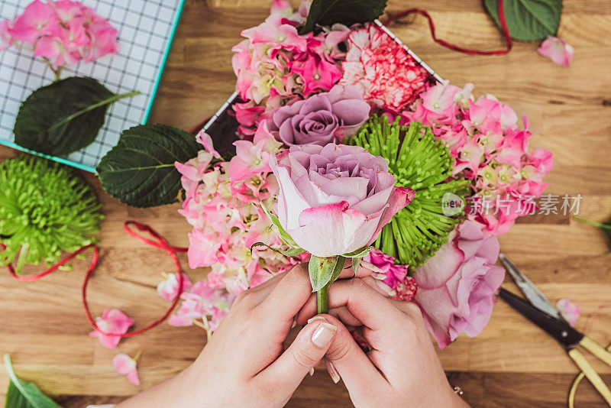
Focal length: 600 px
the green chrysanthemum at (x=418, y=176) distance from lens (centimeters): 37
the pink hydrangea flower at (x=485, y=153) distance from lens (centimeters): 40
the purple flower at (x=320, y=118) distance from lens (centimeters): 38
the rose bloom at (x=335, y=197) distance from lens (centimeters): 29
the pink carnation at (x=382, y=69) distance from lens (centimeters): 40
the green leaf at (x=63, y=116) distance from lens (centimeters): 49
